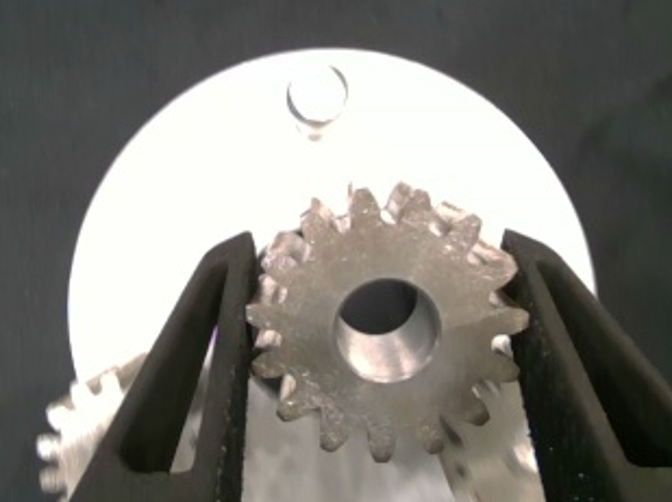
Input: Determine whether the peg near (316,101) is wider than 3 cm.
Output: No
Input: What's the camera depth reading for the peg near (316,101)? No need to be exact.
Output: Somewhere near 15 cm.
